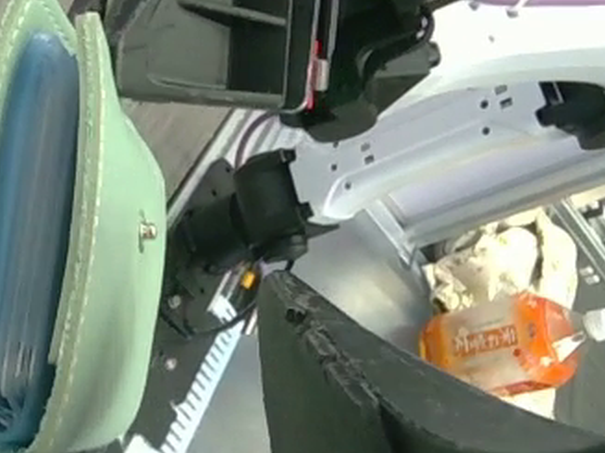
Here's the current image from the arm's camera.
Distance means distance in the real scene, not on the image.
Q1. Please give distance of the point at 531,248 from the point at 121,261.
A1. About 40.3 inches apart.

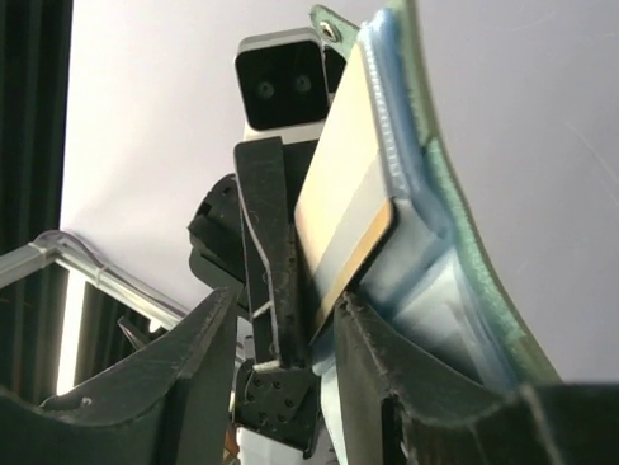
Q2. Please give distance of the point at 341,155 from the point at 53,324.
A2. About 129.3 inches apart.

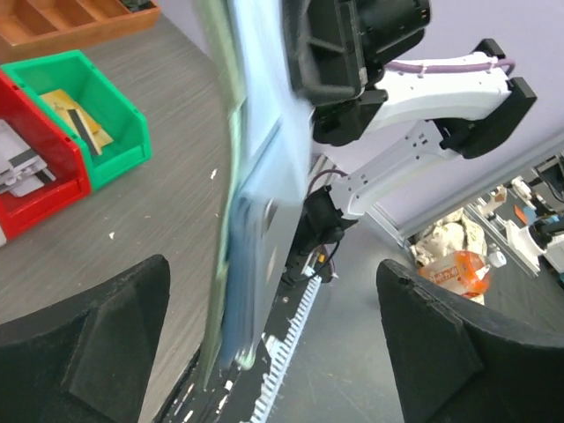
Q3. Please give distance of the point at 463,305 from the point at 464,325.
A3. About 0.6 inches apart.

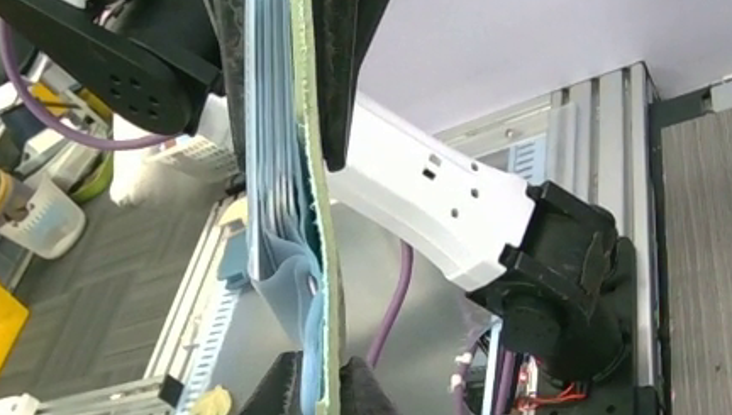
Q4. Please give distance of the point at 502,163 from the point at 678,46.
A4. About 7.4 inches apart.

